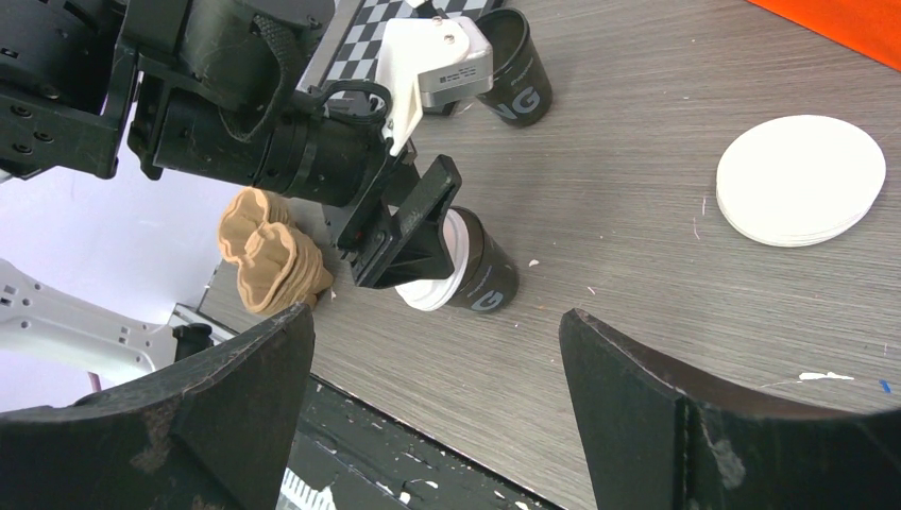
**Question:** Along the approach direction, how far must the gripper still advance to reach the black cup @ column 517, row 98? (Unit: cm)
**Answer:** about 33.9 centimetres

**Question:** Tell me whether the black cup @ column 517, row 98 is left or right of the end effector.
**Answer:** right

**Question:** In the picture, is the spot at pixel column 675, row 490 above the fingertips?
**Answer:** no

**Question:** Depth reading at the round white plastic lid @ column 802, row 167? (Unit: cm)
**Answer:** about 30.9 centimetres

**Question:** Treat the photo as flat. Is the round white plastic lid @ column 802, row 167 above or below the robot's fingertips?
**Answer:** above

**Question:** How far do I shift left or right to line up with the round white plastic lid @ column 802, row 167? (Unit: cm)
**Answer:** right: 24.7 centimetres

